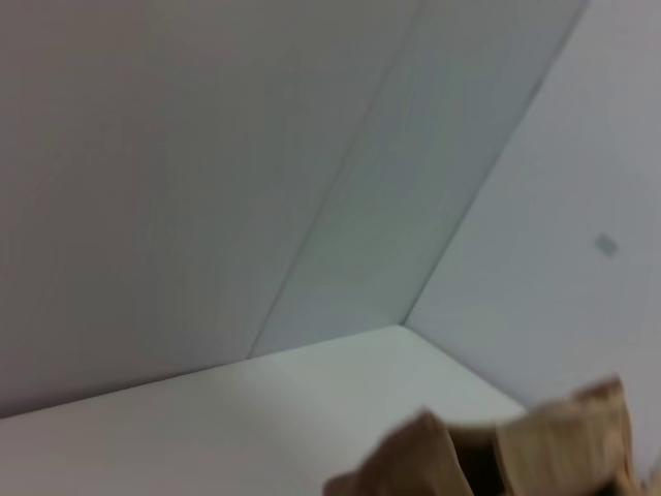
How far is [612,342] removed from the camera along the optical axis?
0.856 meters

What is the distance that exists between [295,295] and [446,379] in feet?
1.162

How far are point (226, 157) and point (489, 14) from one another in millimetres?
327

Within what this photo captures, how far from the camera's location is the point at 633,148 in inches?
33.22

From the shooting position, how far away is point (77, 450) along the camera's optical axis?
1.484ft

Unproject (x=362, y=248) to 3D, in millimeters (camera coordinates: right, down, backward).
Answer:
(45, -3, -742)

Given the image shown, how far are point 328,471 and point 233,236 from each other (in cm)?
23.5

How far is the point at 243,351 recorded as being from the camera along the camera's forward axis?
678 mm

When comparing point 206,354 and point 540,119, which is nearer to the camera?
point 206,354

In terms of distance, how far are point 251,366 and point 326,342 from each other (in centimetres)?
17.0

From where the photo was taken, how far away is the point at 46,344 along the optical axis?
453 millimetres

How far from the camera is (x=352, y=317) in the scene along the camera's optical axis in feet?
2.794

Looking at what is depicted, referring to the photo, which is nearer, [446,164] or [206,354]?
[206,354]

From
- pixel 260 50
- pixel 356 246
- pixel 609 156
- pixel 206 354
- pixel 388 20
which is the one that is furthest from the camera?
pixel 609 156

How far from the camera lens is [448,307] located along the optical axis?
959mm

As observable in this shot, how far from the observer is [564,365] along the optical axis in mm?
884

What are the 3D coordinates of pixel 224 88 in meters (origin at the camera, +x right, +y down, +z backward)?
(-0.067, -0.111, -0.430)

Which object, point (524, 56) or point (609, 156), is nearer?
point (524, 56)

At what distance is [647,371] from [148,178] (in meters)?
0.713

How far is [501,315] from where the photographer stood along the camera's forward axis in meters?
0.923

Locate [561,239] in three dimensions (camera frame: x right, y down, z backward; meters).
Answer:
(0.332, -0.017, -0.885)

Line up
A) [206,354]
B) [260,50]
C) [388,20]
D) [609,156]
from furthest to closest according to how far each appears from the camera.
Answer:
[609,156] > [206,354] > [388,20] > [260,50]

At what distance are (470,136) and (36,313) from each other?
544 mm
